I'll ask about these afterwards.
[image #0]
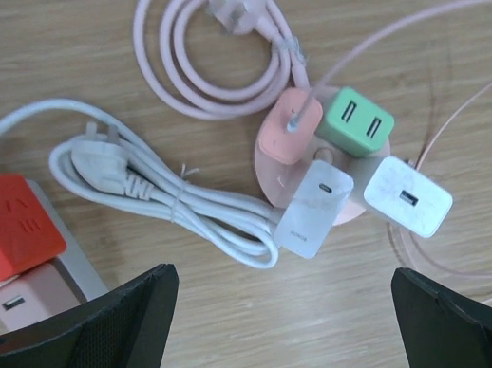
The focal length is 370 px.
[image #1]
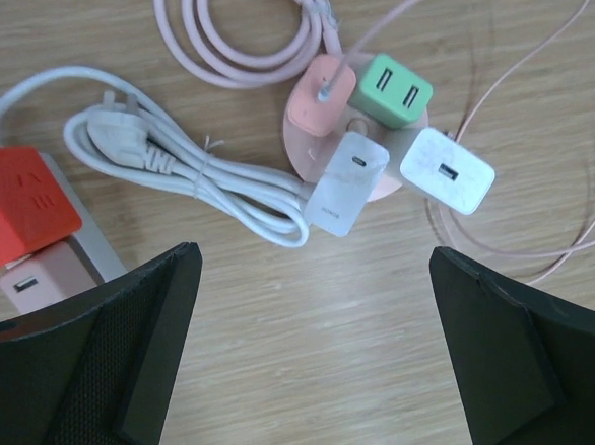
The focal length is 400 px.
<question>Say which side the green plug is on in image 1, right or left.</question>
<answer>right</answer>
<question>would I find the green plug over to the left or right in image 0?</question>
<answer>right</answer>
